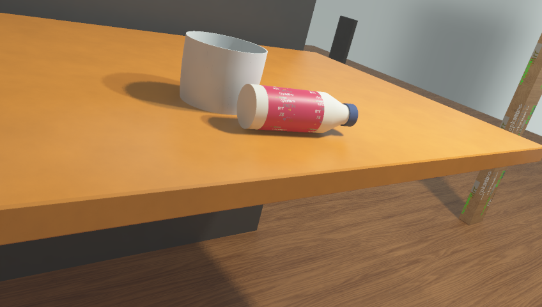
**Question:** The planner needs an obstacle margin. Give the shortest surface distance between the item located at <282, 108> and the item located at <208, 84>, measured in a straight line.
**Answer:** 1.1 centimeters

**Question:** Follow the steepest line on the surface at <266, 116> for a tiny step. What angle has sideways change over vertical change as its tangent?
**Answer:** 3 degrees

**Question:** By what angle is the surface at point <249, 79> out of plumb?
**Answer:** 2 degrees

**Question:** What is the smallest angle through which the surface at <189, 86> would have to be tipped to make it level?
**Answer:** 84 degrees

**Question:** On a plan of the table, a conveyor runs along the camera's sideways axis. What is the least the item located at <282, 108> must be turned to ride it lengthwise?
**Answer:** 27 degrees

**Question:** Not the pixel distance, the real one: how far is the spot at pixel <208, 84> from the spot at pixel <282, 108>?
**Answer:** 9.6 centimeters

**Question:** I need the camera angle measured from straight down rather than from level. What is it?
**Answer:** 69 degrees

